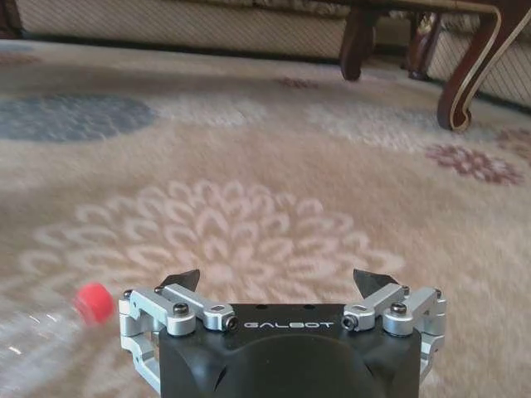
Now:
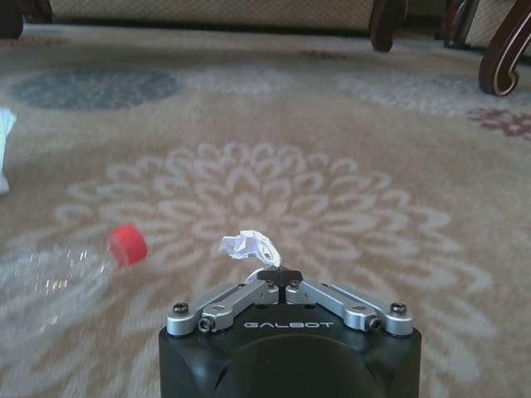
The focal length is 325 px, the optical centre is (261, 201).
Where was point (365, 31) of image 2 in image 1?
[336, 59]
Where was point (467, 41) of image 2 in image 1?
[429, 74]
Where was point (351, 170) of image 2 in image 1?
[316, 211]
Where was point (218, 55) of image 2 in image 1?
[193, 81]
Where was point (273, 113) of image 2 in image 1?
[244, 147]
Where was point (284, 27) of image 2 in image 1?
[259, 52]
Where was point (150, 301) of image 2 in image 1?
[116, 358]
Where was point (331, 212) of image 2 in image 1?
[295, 257]
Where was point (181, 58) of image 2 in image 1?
[156, 83]
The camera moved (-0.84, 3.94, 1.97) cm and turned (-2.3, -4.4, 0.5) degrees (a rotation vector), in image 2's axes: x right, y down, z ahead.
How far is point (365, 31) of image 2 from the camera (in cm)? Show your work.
Same point in image 1: (336, 59)
Lens distortion: small
With the camera's turn undone = (336, 59) rotated by (2.3, 4.4, -0.5) degrees = (363, 39)
Shift in y = 39 - 31 = 8 px, too small to triangulate
Depth ~ 179.1 cm
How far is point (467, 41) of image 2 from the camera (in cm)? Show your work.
Same point in image 1: (429, 74)
Lens distortion: small
With the camera's turn undone = (429, 74) rotated by (2.3, 4.4, -0.5) degrees = (464, 51)
Shift in y = 51 - 41 = 10 px
Pixels from centre = 51 - 201 = -150 px
Depth = (focal length * move down - pixels from centre * move ahead) / shift = (325 * 3.94 - (-150) * 1.97) / 10 = (1280.5 - (-295.5)) / 10 = 1576 / 10 = 157.6 cm
